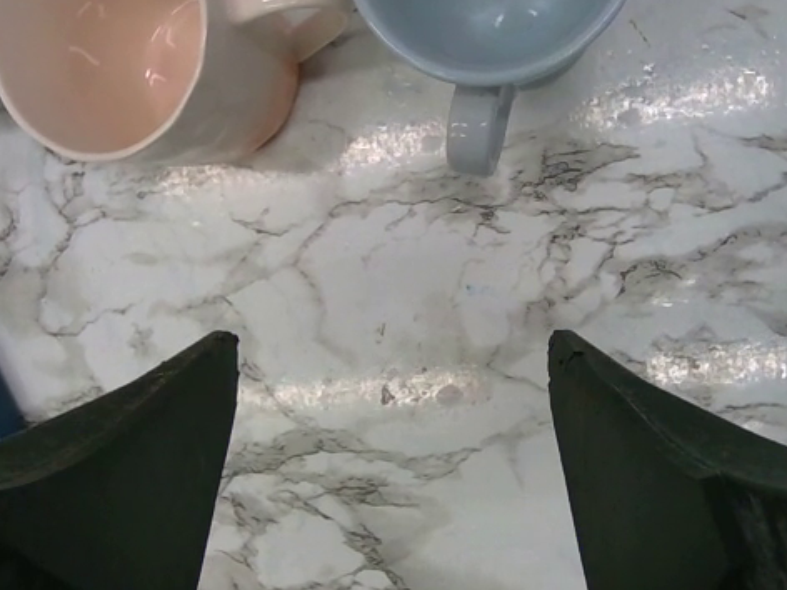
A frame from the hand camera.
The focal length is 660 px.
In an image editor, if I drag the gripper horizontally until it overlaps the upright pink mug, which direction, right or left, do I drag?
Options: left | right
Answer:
left
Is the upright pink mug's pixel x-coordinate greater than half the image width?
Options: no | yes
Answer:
no
